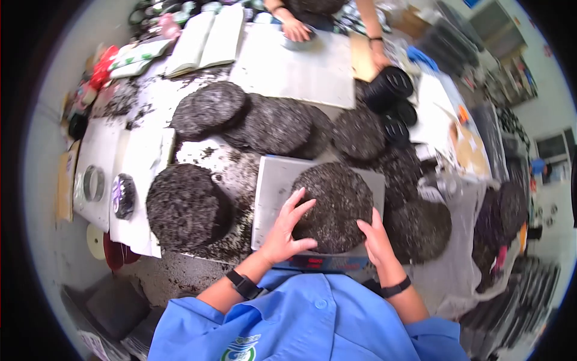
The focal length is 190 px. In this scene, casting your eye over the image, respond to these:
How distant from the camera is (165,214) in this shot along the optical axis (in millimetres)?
326

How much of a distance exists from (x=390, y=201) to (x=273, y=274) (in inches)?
18.95

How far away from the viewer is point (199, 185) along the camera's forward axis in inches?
13.90

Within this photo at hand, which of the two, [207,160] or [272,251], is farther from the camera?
[207,160]

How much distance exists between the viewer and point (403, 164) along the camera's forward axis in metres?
0.667

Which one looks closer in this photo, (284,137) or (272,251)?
(272,251)

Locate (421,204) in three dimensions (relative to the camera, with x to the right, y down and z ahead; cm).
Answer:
(37.4, 5.9, 50.6)

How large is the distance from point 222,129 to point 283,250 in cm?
45.1

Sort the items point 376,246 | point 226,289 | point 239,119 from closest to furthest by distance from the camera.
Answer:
point 226,289
point 376,246
point 239,119

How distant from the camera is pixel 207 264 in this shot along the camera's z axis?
109.2 centimetres

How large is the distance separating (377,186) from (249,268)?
0.381 meters

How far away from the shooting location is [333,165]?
42.8 cm

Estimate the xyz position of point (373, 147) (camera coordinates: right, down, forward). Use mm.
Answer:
(252, -144, 647)

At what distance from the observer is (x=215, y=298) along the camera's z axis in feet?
0.869

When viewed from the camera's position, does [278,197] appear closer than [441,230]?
Yes

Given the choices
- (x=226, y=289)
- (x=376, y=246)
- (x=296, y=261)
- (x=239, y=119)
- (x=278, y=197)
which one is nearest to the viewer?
(x=226, y=289)

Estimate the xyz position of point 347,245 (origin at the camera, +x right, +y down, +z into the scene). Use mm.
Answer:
(94, 130, 387)

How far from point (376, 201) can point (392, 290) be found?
0.244m

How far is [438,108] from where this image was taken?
68.3 centimetres

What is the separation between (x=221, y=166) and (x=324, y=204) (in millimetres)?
403

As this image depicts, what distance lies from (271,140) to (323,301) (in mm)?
465

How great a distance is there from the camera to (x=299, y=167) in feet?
1.462

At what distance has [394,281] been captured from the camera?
0.310 metres
